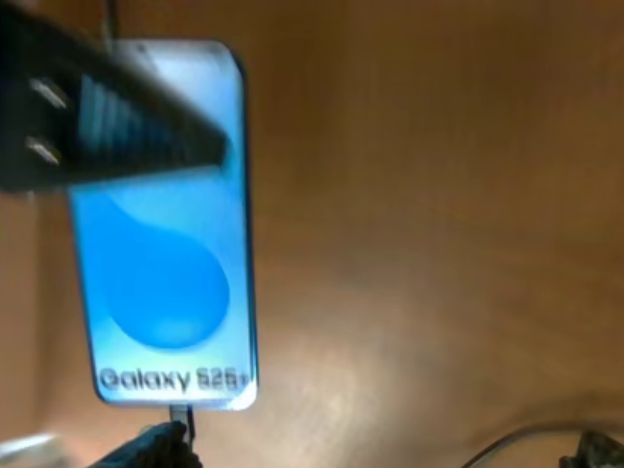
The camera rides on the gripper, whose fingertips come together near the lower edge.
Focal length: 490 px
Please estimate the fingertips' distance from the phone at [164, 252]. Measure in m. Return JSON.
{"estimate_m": 0.149}
